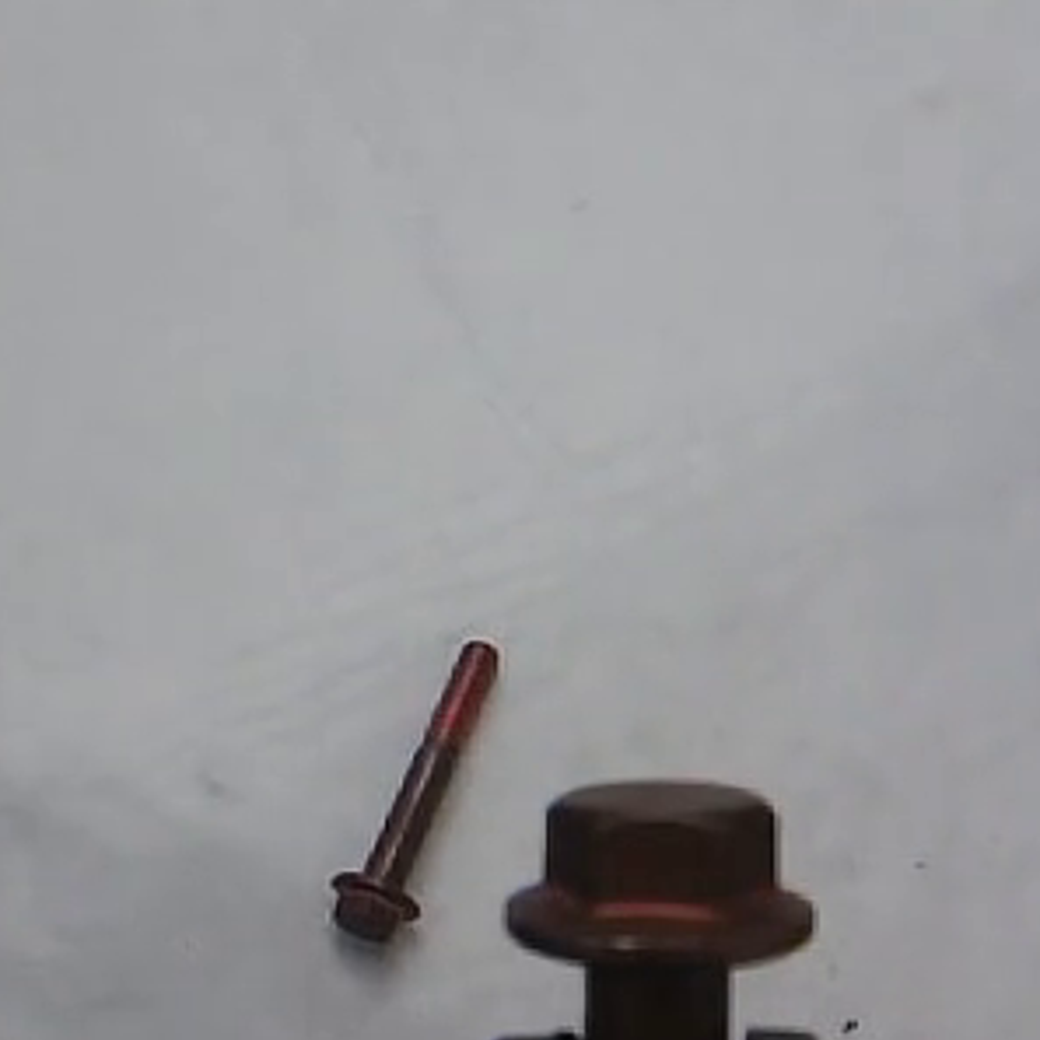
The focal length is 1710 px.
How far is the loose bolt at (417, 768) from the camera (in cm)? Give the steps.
Physical size ≈ 7.1 cm
Edges: (361, 941), (455, 655)
Size in the image = √((455 - 361)² + (941 - 655)²) = 301 px
Depth = focal length × physical size / size in the image = 1710 × 7.1 / 301 = 40.3 cm
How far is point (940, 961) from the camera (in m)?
0.397
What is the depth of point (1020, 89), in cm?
49.0
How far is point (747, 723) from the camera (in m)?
0.412
